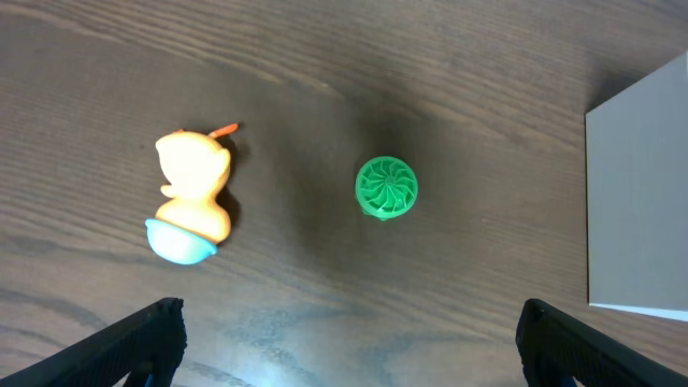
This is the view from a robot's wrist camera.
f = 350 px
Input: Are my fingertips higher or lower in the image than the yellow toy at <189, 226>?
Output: Lower.
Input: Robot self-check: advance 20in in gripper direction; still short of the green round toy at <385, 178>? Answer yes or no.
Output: No.
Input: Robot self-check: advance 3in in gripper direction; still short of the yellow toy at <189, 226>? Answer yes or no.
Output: Yes.
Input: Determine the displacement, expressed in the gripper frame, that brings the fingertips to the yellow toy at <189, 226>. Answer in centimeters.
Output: Left 11.3cm, down 5.9cm, forward 14.4cm.
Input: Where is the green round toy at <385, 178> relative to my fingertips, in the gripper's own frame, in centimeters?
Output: Right 3.2cm, down 4.2cm, forward 19.1cm.
